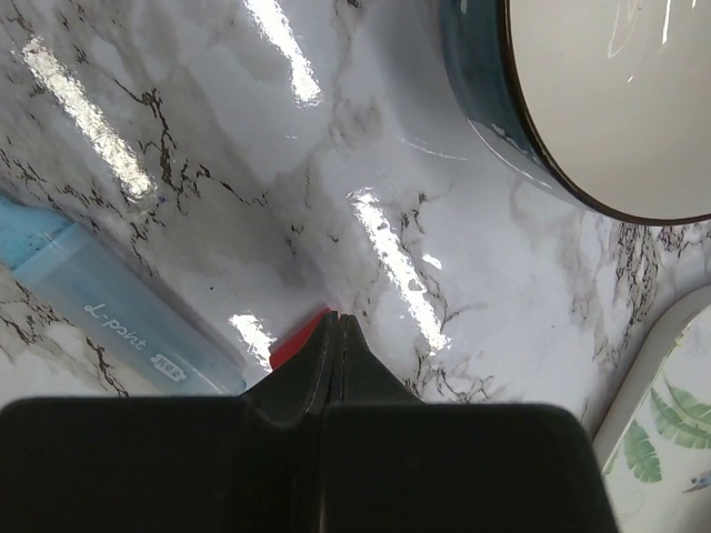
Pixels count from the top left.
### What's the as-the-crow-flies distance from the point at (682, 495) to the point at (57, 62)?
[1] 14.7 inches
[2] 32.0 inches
1

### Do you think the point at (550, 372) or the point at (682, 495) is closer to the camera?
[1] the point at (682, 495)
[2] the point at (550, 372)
2

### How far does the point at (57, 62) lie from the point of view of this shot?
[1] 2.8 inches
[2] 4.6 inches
2

